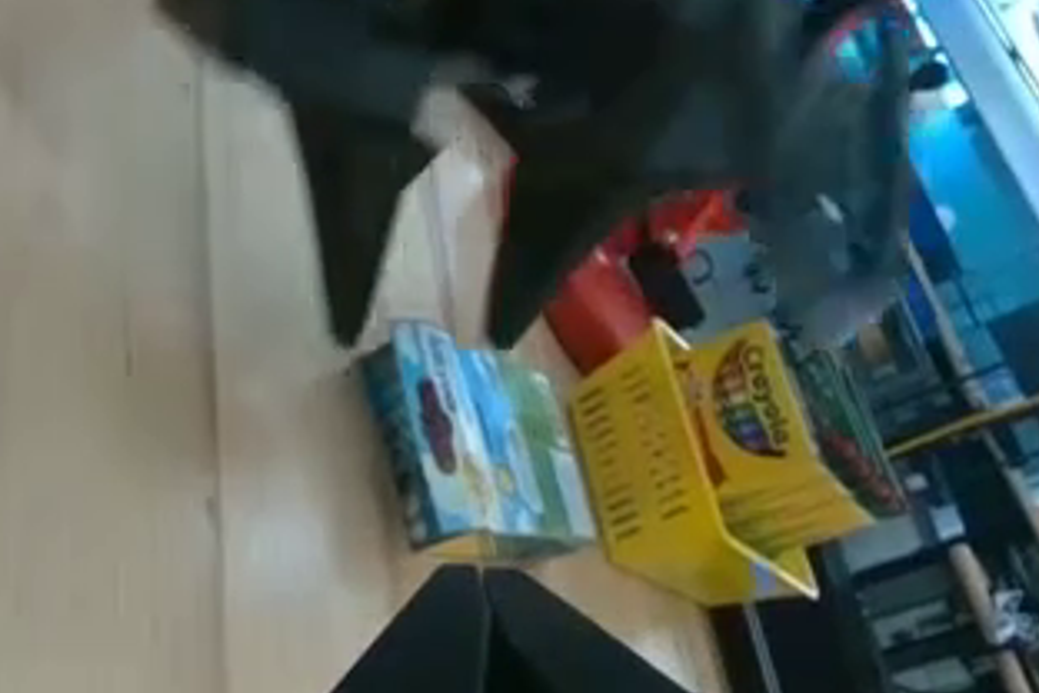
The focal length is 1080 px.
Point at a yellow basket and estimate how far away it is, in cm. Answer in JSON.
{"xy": [674, 544], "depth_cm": 47.3}
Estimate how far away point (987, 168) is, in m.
4.161
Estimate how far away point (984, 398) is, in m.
3.052
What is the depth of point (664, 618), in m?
0.526
